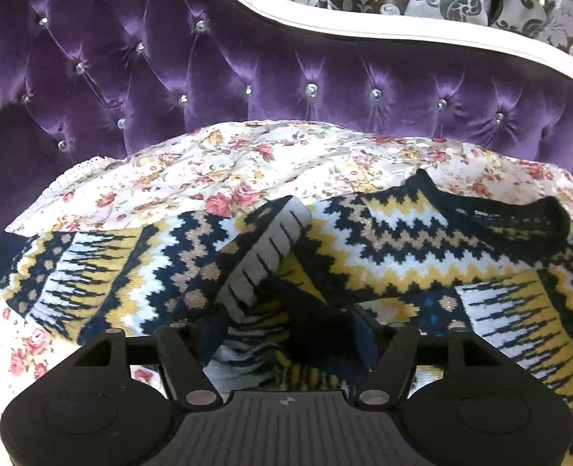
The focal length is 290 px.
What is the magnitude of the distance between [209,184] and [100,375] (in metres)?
0.237

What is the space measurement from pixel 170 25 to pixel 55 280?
355mm

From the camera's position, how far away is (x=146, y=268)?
0.569 feet

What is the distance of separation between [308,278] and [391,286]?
54 millimetres

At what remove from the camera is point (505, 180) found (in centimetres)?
27.9

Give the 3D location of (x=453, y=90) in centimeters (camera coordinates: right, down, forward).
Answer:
(22.6, -19.5, 31.7)

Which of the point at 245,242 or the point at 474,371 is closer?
the point at 474,371

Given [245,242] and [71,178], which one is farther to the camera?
[71,178]

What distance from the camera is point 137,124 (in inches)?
15.15

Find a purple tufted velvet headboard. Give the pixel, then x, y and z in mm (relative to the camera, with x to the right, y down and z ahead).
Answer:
(251, 71), at (-48, -223, 361)

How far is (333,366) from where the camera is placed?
0.131 m

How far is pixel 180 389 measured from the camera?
6.1 centimetres

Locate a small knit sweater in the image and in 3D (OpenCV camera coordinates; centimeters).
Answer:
(389, 241), at (7.5, 0.6, 20.6)

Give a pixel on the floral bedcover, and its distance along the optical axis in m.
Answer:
[212, 166], 0.305 m

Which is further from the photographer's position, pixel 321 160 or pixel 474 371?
pixel 321 160

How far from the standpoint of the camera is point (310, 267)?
0.192 m

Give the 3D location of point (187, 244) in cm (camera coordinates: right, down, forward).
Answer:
(-6.7, 0.7, 18.9)

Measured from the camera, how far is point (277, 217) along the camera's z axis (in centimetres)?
17.3

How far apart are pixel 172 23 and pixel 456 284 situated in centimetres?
45.0

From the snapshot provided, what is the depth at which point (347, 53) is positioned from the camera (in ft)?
1.108
